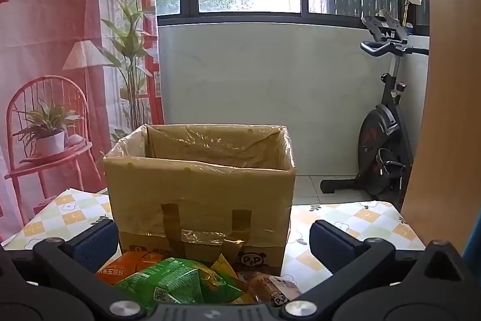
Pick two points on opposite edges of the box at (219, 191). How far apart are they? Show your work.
Actual span ≈ 29.1 cm
Opposite edges: (106, 177), (291, 201)
Apparent span = √((291 - 106)² + (201 - 177)²) = 187 px
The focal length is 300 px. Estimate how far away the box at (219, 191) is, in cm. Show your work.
Depth = focal length · actual span / apparent span = 300 · 29.1 / 187 = 46.7 cm
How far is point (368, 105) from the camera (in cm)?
169.8
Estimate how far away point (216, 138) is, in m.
0.61
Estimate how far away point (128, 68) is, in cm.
154.3
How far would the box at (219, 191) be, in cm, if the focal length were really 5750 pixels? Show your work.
Depth = focal length · actual span / apparent span = 5750 · 29.1 / 187 = 894.8 cm
